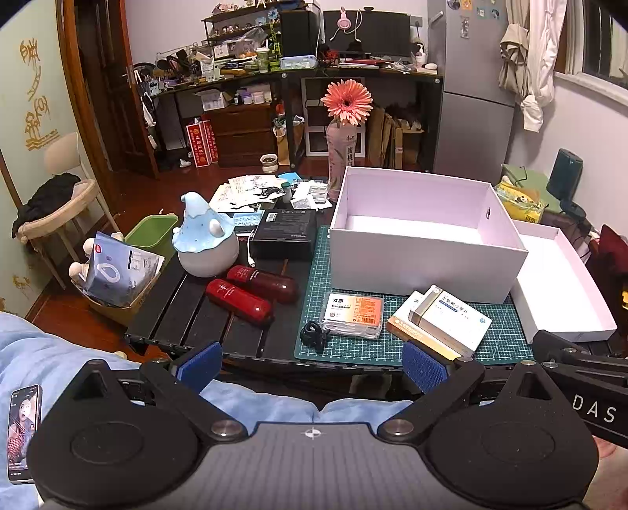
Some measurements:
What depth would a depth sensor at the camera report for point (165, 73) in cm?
166.9 cm
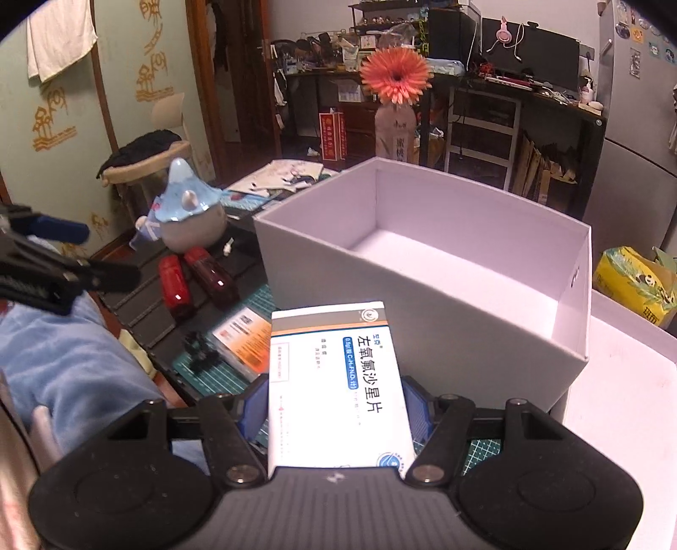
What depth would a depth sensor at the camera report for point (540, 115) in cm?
131.9 cm
